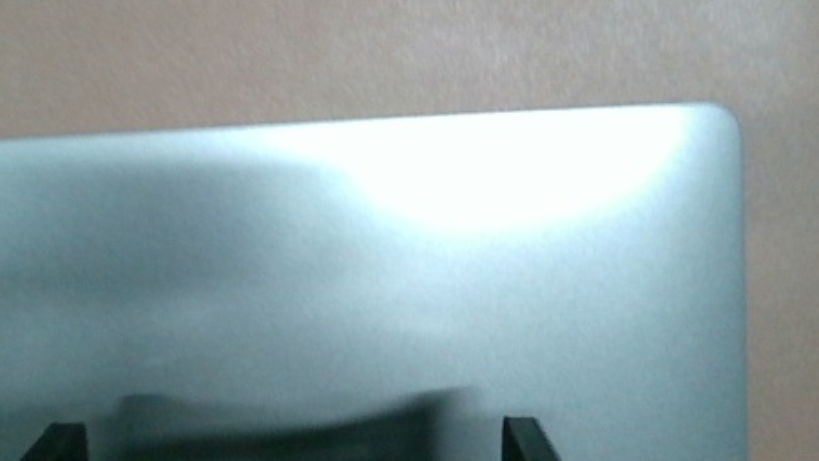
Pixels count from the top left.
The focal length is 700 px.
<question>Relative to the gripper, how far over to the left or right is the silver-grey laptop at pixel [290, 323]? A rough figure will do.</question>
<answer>left 2 mm</answer>
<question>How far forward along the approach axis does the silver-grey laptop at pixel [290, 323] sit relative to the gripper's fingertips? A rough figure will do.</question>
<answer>7 mm</answer>
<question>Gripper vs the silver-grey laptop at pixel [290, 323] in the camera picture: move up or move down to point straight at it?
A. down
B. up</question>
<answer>B</answer>
